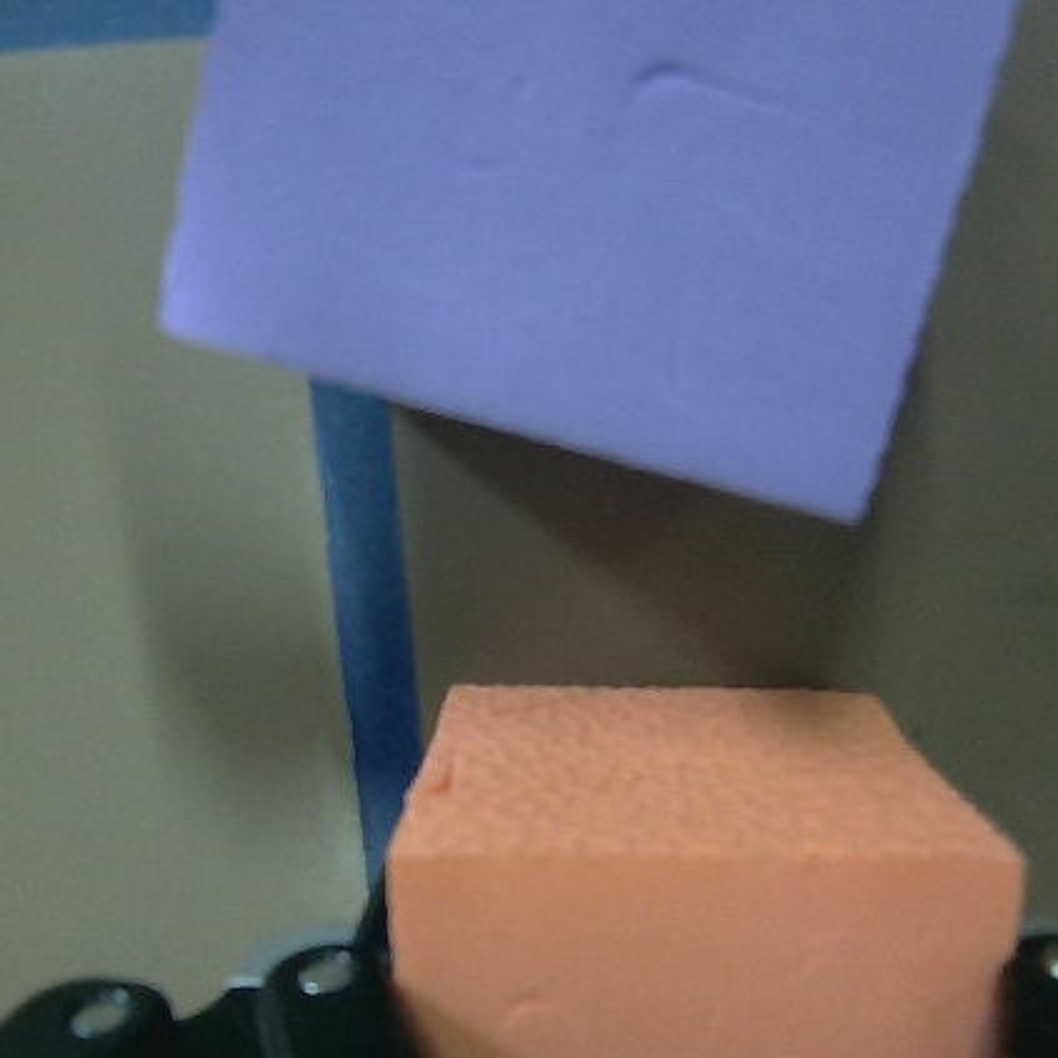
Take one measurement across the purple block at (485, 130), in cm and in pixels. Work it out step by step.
True span ~ 5.9 cm
Endpoints: (209, 56), (943, 254)
Apparent span = sqrt((943 - 209)**2 + (254 - 56)**2) = 760 px
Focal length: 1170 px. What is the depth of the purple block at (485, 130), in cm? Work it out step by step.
Distance from the camera = focal length * true span / apparent span = 1170 * 5.9 / 760 = 9.1 cm
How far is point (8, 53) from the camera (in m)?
0.151
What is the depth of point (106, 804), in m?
0.169
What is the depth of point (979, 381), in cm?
15.8
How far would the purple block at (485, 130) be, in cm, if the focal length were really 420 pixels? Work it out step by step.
Distance from the camera = focal length * true span / apparent span = 420 * 5.9 / 760 = 3.3 cm
